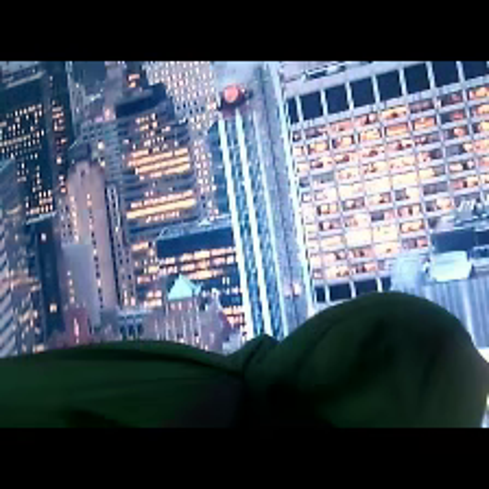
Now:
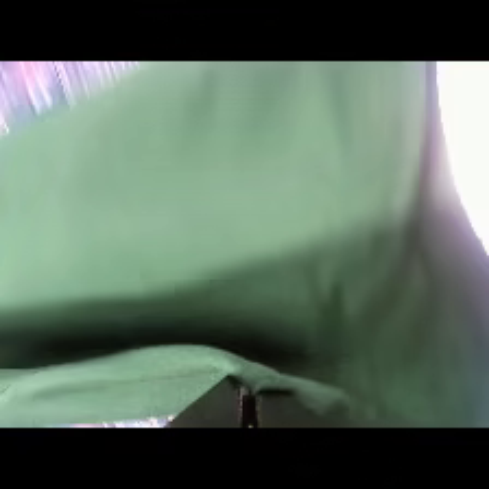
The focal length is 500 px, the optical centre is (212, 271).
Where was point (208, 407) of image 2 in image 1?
on the gripper
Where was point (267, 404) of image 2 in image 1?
on the gripper
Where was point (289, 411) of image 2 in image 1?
on the gripper
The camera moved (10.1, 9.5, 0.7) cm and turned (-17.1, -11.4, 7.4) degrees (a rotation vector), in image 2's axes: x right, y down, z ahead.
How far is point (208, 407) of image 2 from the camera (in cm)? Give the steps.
Match in image 1: it moves with the camera, so can't triangulate
Depth by eye ≈ 12.6 cm
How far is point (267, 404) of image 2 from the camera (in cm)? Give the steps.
Match in image 1: it moves with the camera, so can't triangulate
Depth by eye ≈ 13.0 cm
